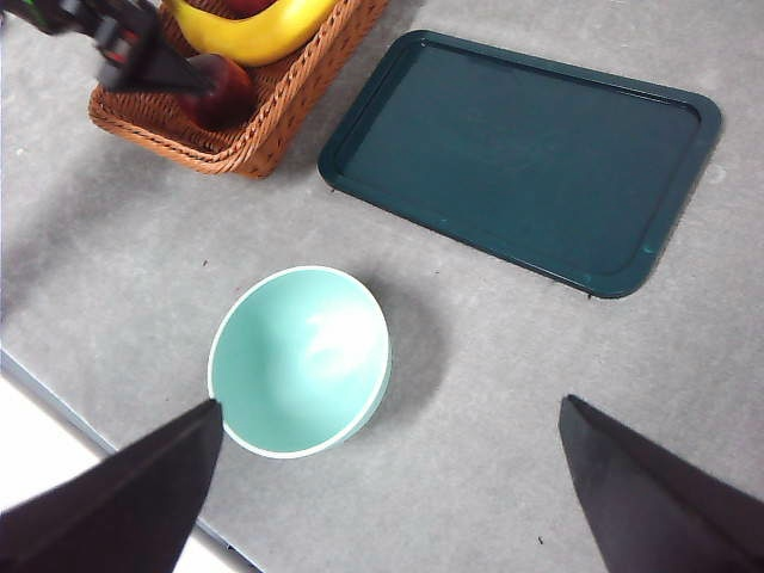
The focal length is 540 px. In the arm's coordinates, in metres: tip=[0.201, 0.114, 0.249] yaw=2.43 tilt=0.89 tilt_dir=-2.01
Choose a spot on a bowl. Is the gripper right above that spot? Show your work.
Bowl: at (302, 362)
Spot straight below the gripper: (511, 504)
Gap right in the image ≈ -0.139 m
Gap up in the image ≈ 0.097 m
Image right, in the arm's axes = (cos(yaw), sin(yaw)) = (cos(2.43), sin(2.43)) = (-0.757, 0.653)
Image up, in the arm's axes = (-sin(yaw), cos(yaw)) = (-0.653, -0.757)
Move = gap right × image right + gap up × image up = -0.139 × (-0.757, 0.653) + 0.097 × (-0.653, -0.757) = (0.042, -0.164) m
New position = tip + move = (0.201, 0.114) + (0.042, -0.164) = (0.243, -0.050) m
Length of the move = √(0.042² + (-0.164)²) = 0.169 m
Lined up (within 0.02 m)? 0.169 ≥ 0.02, so no
